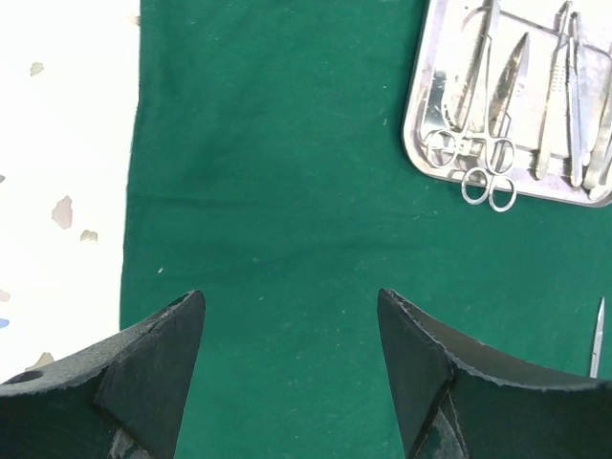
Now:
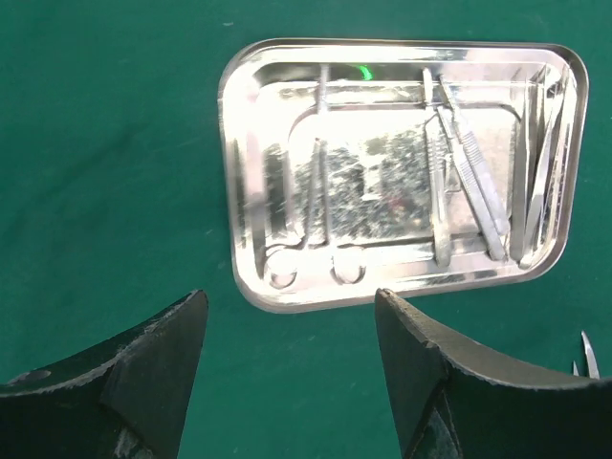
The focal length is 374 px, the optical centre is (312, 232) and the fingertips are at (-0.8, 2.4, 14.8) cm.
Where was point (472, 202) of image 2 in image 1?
[571, 129]
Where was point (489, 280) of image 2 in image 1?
[567, 201]
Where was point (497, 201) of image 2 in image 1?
[587, 133]
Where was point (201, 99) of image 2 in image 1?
out of view
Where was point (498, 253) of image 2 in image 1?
[577, 180]
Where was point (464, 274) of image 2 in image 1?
[551, 190]
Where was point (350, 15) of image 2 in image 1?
out of view
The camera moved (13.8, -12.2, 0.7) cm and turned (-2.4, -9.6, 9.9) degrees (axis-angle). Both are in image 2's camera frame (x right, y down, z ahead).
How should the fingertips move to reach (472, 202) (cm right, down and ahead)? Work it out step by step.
Same point in image 1: (571, 129)
Lens distortion: small
With the camera's turn undone = (571, 129) rotated by (2.4, 9.6, -9.9) degrees = (654, 39)
Parallax in x = 654 - 472 = 182 px
Pixels from centre = 654 - 312 = 342 px
Depth = (focal length × move right - pixels from centre × move ahead) / parallax = (374 × 13.8 - 342 × 0.7) / 182 = (5161.2 - 239.4) / 182 = 4921.8 / 182 = 27.0 cm
Right of the camera ≈ 11.7 cm
Down from the camera ≈ -2.2 cm
From the fingertips = (right, down, depth) - fingertips = (11.7, -2.2, 27.0) - (-0.8, 2.4, 14.8) = (12.5, -4.6, 12.2) cm
Between the fingers? no
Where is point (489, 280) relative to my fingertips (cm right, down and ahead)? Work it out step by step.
Same point in image 1: (567, 201)
Lens distortion: small
With the camera's turn undone = (567, 201) rotated by (2.4, 9.6, -9.9) degrees = (661, 123)
Parallax in x = 661 - 489 = 172 px
Pixels from centre = 661 - 312 = 349 px
Depth = (focal length × move right - pixels from centre × move ahead) / parallax = (374 × 13.8 - 349 × 0.7) / 172 = (5161.2 - 244.3) / 172 = 4916.9 / 172 = 28.6 cm
Right of the camera = (x - centre x) × depth / focal length = (489 - 312) × 28.6 / 374 = 13.5 cm
Down from the camera = (y - centre y) × depth / focal length = (280 - 232) × 28.6 / 374 = 3.7 cm
From the fingertips = (right, down, depth) - fingertips = (13.5, 3.7, 28.6) - (-0.8, 2.4, 14.8) = (14.3, 1.3, 13.8) cm
Between the fingers? no
